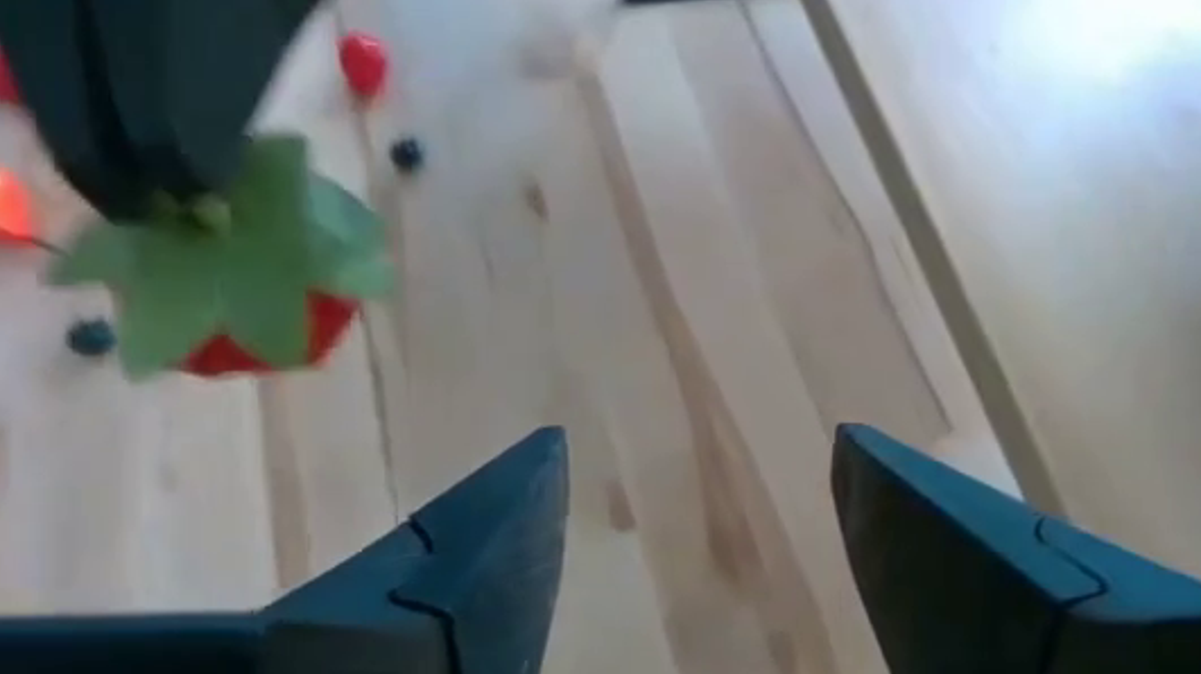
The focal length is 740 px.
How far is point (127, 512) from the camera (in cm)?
26.5
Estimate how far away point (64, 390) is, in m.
0.280
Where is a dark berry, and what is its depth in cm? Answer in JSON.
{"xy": [91, 333], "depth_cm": 28.1}
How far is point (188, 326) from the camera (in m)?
0.086
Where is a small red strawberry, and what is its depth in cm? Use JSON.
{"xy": [363, 50], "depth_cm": 34.0}
